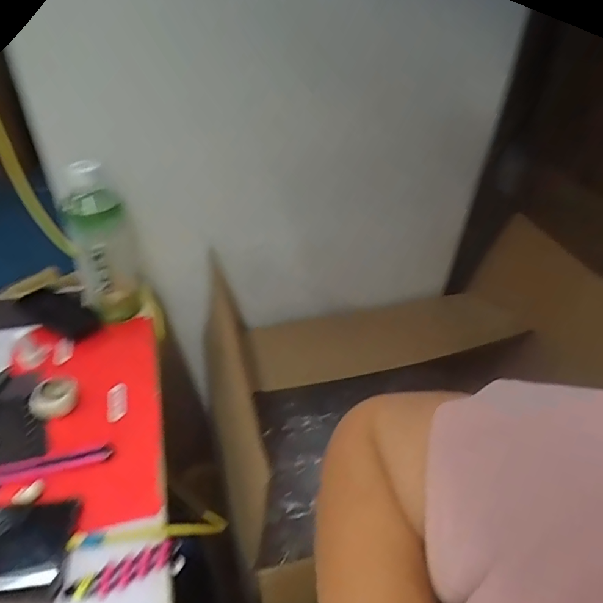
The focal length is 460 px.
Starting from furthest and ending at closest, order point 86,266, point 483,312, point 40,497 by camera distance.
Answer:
1. point 483,312
2. point 86,266
3. point 40,497

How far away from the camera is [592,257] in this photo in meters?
1.003

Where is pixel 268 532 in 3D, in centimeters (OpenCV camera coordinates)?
(-4.7, 32.3, 64.7)

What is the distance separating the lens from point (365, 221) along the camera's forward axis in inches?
35.99

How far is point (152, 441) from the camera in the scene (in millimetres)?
469

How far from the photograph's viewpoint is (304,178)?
89.7cm

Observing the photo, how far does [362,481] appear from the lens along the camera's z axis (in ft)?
1.005

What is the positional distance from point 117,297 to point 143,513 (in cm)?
26.1

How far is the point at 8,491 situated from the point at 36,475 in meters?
0.025

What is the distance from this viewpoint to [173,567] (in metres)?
0.392

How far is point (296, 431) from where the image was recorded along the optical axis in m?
0.780

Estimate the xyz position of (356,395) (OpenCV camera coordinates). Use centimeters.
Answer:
(9.3, 16.0, 78.8)

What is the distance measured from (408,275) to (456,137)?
1.205 feet

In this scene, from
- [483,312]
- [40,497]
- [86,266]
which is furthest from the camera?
[483,312]

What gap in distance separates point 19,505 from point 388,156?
657mm

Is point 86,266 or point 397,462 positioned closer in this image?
point 397,462

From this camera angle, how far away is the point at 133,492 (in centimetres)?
42.8

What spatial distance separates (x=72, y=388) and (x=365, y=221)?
614 mm

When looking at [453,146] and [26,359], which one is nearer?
[26,359]

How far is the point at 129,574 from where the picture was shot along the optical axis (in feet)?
1.235

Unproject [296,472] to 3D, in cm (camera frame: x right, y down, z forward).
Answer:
(-0.7, 27.0, 73.1)

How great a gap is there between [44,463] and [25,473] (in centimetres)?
1.8

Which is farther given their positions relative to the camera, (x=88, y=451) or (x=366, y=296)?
(x=366, y=296)
